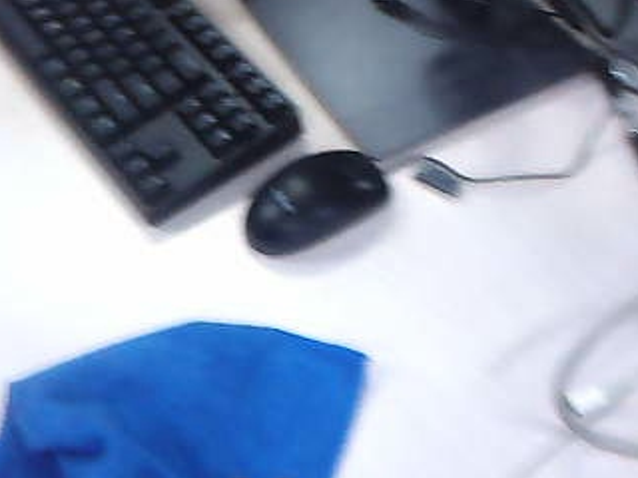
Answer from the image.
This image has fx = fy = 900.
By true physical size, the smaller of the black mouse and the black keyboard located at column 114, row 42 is the black mouse.
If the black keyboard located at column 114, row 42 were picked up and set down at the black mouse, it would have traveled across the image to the right.
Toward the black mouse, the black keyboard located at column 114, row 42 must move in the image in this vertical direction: down.
